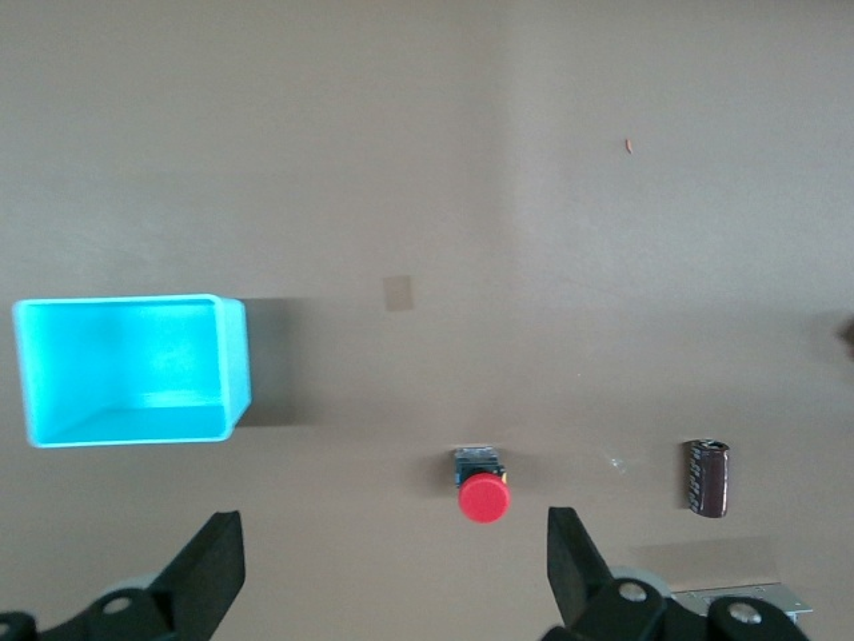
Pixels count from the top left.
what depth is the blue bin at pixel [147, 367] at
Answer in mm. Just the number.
442
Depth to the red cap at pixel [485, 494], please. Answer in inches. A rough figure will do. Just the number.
15
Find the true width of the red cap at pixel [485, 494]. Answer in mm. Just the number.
37
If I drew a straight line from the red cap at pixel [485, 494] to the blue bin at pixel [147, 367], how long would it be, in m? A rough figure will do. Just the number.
0.30
